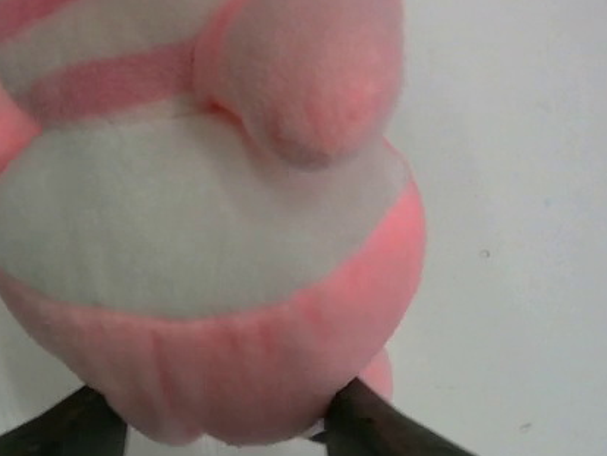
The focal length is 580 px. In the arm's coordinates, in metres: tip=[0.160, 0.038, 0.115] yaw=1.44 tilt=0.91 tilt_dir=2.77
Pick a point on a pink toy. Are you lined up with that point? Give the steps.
Pink toy: at (204, 223)
Spot straight below the gripper: (224, 379)
Error right in the image ≈ -0.016 m
Error up in the image ≈ 0.032 m
Image right, in the arm's axes = (cos(yaw), sin(yaw)) = (cos(1.44), sin(1.44)) = (0.130, 0.991)
Image up, in the arm's axes = (-sin(yaw), cos(yaw)) = (-0.991, 0.130)
Move = error right * image right + error up * image up = -0.016 * (0.130, 0.991) + 0.032 * (-0.991, 0.130) = (-0.034, -0.012) m
Goal = tip + move = (0.160, 0.038) + (-0.034, -0.012) = (0.126, 0.026) m
Length of the move = sqrt((-0.034)^2 + (-0.012)^2) = 0.036 m
Lined up (within 0.02 m)? 0.036 >= 0.02, so no
